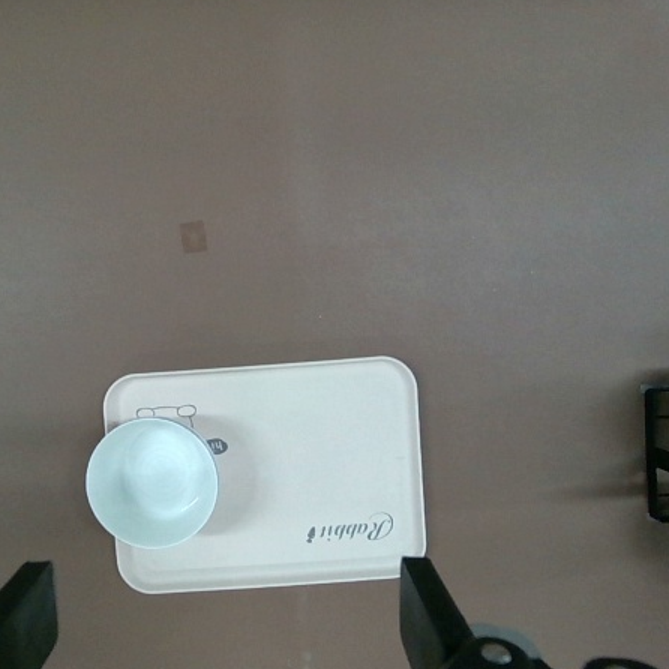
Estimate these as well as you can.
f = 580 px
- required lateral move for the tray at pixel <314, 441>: right
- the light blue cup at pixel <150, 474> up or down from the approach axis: down
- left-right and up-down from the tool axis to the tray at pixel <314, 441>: 0.06 meters to the right / 0.06 meters down
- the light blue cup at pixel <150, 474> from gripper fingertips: 0.42 meters
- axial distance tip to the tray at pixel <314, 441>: 0.41 meters
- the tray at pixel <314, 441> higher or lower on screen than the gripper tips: higher
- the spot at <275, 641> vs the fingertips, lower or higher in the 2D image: lower
